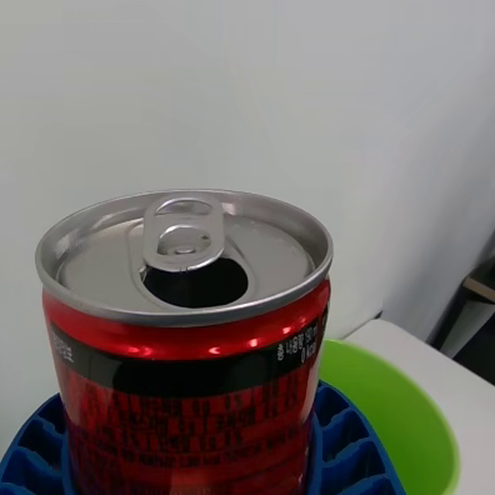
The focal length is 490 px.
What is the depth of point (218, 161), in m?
0.364
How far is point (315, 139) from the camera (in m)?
0.443
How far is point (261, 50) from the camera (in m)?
0.339
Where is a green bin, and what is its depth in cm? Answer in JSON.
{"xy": [396, 439], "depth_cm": 40.7}
